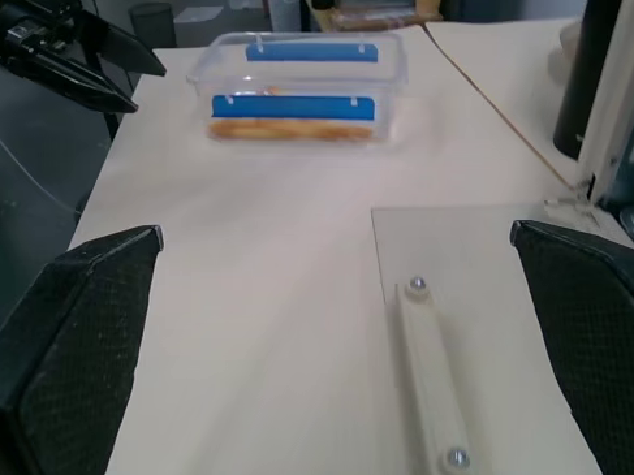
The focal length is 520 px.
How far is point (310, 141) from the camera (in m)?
0.495
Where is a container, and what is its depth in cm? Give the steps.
Position in the image: (266, 86)
Endpoints: (195, 87), (401, 87)
Size in pixels = 401 - 195 = 206 px
Physical size ≈ 18.5 cm
Distance from the camera = focal length · physical size / size in pixels = 520 · 18.5 / 206 = 46.7 cm
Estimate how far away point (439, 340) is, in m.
0.271
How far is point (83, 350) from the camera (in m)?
0.068
